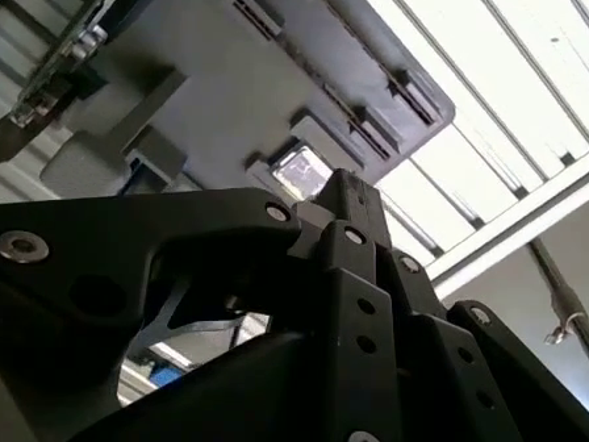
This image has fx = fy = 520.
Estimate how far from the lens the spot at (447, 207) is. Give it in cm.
About 39.0 centimeters.
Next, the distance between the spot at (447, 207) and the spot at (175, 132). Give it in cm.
Looks like 20.7 centimeters.
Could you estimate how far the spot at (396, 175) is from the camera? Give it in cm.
Roughly 37.8 centimeters.
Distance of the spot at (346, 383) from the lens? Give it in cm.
Estimated at 7.1 centimeters.
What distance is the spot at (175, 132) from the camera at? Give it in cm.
The depth is 36.5 centimeters.
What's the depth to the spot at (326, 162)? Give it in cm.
Somewhere near 35.9 centimeters.
